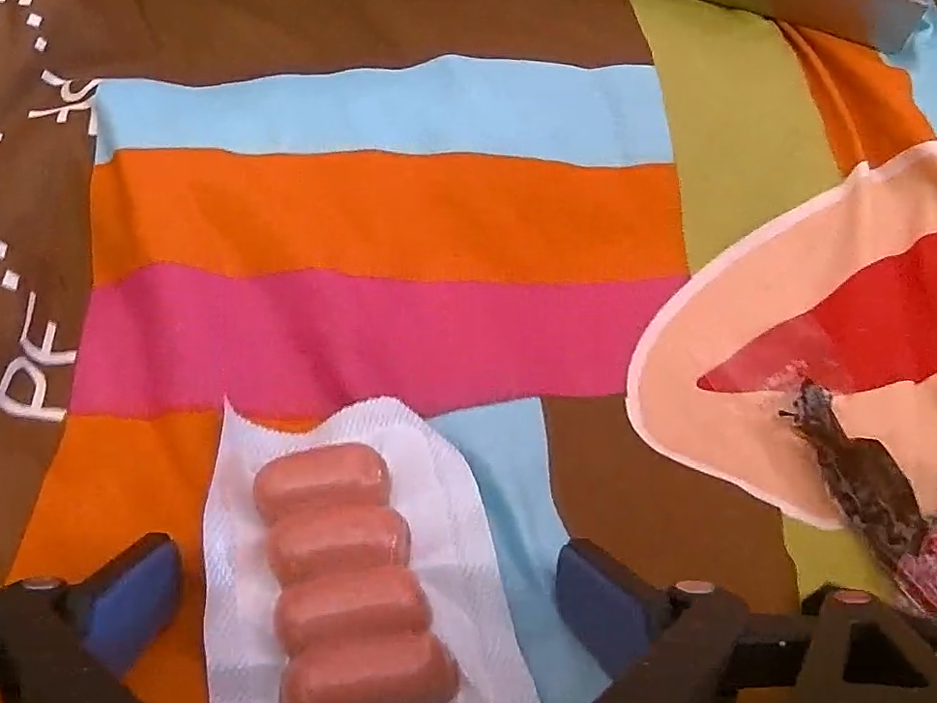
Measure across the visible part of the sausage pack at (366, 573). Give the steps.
Real size ≈ 6.0 cm
Edges: (206, 577), (498, 571)
Apparent size = √((498 - 206)² + (577 - 571)²) = 292 px
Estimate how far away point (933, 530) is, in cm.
15.4
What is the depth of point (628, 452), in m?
0.185
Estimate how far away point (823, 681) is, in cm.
6.6
